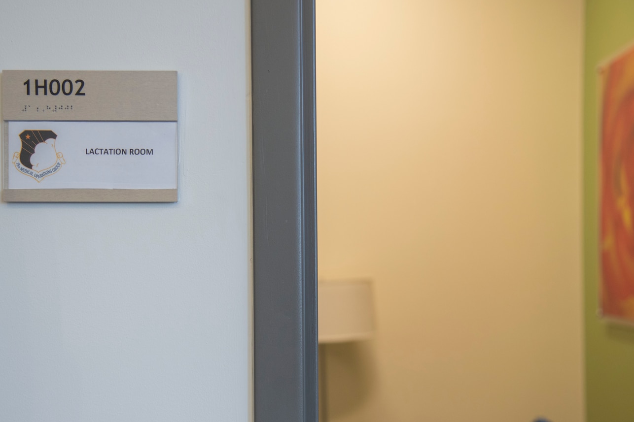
### If you measured straight from the wall-mounted room sign at (89, 135) to the sign holder frame at (90, 108) with a ruler, what would you get? Answer in millimetres. Roughly is fine.
30 millimeters

### How far from the camera would you say the wall-mounted room sign is? Answer in millimetres. Roughly is fine.
771 millimeters

### How far from the camera would you say the shield-shaped crest is? Answer in millimetres. Roughly is fine.
772 millimeters

### I want to know how far pixel (257, 202) is from the camera. Answer in millimetres. Roughly is fine.
767 millimeters

### what is distance between the white paper insert at (91, 155) and the shield-shaped crest at (37, 154)
Answer in millimetres. Roughly is fine.
60 millimeters

